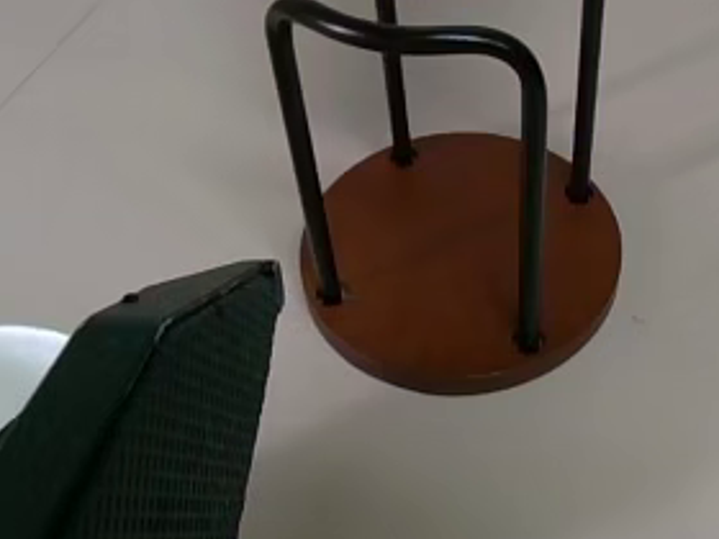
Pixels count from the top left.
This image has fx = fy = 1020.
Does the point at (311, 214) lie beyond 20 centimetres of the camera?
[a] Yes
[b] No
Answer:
a
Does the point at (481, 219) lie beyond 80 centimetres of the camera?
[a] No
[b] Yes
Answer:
a
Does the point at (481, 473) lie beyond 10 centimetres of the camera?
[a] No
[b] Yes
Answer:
b
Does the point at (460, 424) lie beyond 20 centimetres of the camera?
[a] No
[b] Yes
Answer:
b
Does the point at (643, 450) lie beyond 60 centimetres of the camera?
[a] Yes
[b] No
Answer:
b
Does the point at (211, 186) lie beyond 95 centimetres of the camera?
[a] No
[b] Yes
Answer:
a
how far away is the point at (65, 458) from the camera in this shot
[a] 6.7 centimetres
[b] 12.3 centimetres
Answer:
a
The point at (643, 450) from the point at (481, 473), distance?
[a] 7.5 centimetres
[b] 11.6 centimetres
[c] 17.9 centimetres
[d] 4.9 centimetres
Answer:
d
